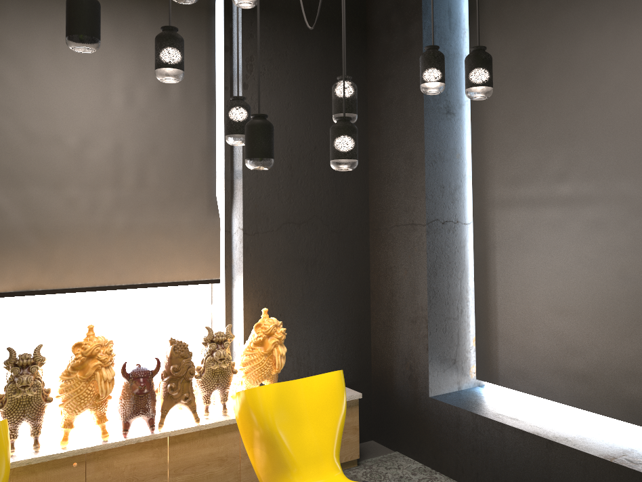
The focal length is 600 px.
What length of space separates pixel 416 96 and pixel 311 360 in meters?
2.11

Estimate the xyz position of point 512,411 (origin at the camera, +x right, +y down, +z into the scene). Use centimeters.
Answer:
(123, 110, 393)

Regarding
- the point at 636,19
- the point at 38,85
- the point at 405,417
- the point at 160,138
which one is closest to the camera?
the point at 636,19

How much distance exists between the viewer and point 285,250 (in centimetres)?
444

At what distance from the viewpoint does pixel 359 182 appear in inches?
188

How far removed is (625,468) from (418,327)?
5.31ft

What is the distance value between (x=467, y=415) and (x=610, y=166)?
1804 millimetres

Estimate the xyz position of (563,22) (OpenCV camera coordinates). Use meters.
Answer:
(1.55, -1.39, 3.71)

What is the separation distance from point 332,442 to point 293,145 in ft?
7.04

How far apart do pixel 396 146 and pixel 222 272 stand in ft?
5.27

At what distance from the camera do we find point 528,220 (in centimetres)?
401

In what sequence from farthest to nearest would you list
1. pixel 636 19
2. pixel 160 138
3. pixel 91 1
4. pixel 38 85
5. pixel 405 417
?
1. pixel 405 417
2. pixel 160 138
3. pixel 38 85
4. pixel 636 19
5. pixel 91 1

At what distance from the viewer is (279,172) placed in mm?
4398

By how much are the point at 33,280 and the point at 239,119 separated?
6.18 ft

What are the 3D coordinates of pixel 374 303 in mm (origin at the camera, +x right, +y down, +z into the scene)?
(429, 493, 4804)

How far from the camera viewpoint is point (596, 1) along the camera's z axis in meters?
3.51

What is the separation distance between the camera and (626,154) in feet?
11.1

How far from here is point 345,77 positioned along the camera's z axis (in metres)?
2.86

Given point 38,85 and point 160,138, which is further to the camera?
point 160,138

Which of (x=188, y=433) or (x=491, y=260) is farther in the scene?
(x=491, y=260)

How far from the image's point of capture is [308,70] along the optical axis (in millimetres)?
4510

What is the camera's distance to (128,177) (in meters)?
4.05

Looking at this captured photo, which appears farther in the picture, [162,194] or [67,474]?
[162,194]
